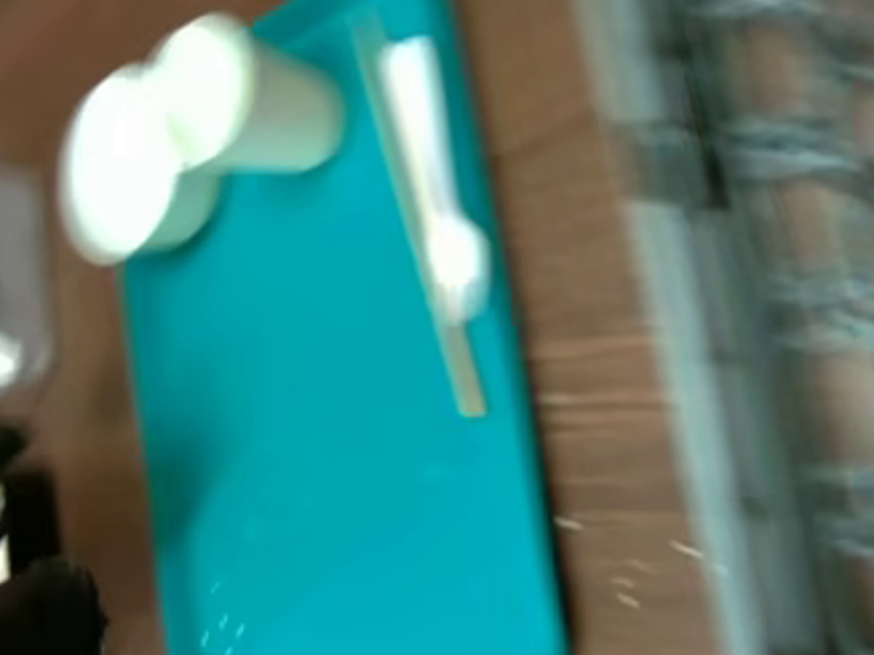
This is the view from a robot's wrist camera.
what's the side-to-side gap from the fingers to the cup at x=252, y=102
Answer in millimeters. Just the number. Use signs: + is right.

-127

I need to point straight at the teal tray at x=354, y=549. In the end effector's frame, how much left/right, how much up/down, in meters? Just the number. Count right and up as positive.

-0.086, -0.263

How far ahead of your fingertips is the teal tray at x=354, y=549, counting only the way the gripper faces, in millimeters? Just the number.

310

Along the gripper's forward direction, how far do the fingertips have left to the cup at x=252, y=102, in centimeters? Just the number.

35.8

